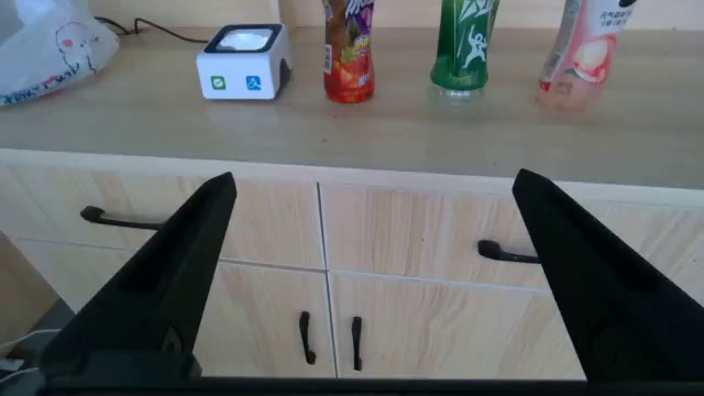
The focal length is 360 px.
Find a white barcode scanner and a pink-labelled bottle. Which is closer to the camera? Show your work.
White barcode scanner: pixel (244, 62), depth: about 44.8 cm
Pink-labelled bottle: pixel (581, 57), depth: about 39.4 cm
Comparison: 39.4 < 44.8
Closer to the camera: pink-labelled bottle
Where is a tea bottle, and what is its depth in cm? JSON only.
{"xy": [349, 53], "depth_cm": 41.9}
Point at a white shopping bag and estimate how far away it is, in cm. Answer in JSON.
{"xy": [44, 61], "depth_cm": 50.2}
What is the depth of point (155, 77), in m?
0.56
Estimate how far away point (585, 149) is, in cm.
37.5
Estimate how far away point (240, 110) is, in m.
0.47
